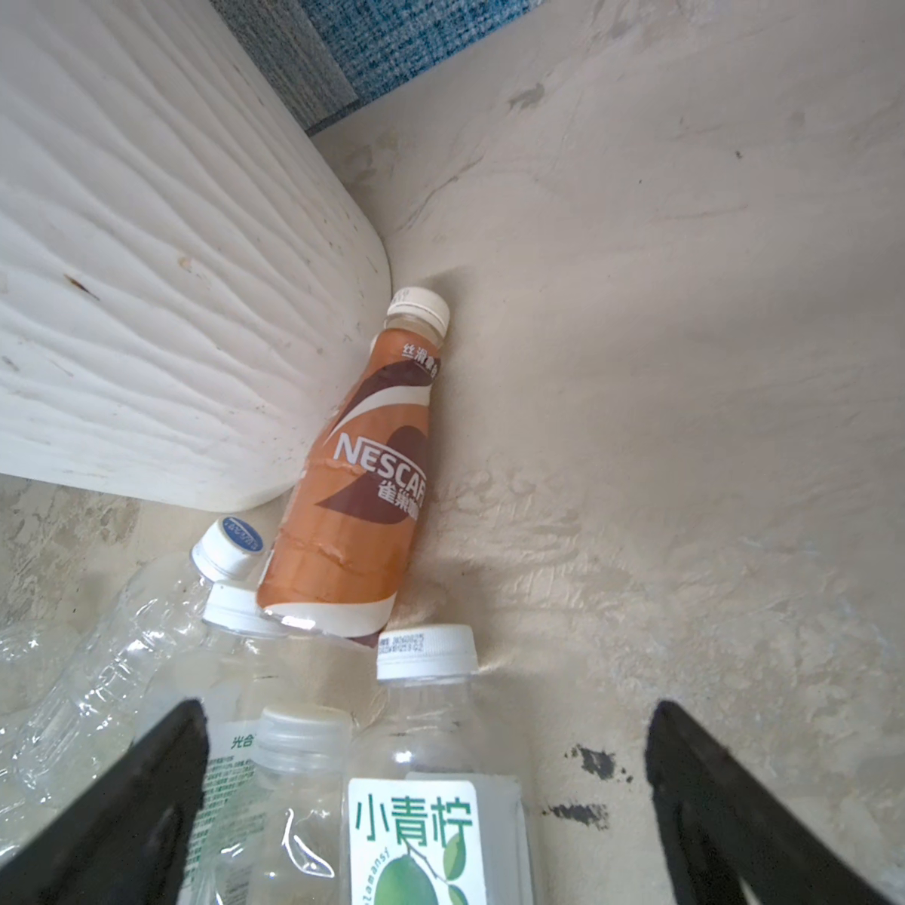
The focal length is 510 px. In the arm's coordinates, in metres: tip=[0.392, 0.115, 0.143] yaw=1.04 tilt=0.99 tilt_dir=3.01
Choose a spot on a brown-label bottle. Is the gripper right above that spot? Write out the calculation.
Brown-label bottle: at (343, 541)
Going straight down, the gripper lands at: (590, 708)
Error right in the image: about -0.076 m
Error up in the image: about 0.058 m
Image right, in the arm's axes = (cos(yaw), sin(yaw)) = (cos(1.04), sin(1.04)) = (0.506, 0.862)
Image up, in the arm's axes = (-sin(yaw), cos(yaw)) = (-0.862, 0.506)
Move = error right * image right + error up * image up = -0.076 * (0.506, 0.862) + 0.058 * (-0.862, 0.506) = (-0.088, -0.036) m
Goal = tip + move = (0.392, 0.115) + (-0.088, -0.036) = (0.304, 0.079) m
Length of the move = sqrt((-0.088)^2 + (-0.036)^2) = 0.095 m
Lined up (within 0.02 m)? 0.095 >= 0.02, so no
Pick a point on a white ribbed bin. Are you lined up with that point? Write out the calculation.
White ribbed bin: at (52, 259)
Going straight down, the gripper lands at: (590, 708)
Error right in the image: about -0.109 m
Error up in the image: about 0.124 m
Image right, in the arm's axes = (cos(yaw), sin(yaw)) = (cos(1.04), sin(1.04)) = (0.506, 0.862)
Image up, in the arm's axes = (-sin(yaw), cos(yaw)) = (-0.862, 0.506)
Move = error right * image right + error up * image up = -0.109 * (0.506, 0.862) + 0.124 * (-0.862, 0.506) = (-0.162, -0.031) m
Goal = tip + move = (0.392, 0.115) + (-0.162, -0.031) = (0.230, 0.084) m
Length of the move = sqrt((-0.162)^2 + (-0.031)^2) = 0.165 m
Lined up (within 0.02 m)? 0.165 >= 0.02, so no
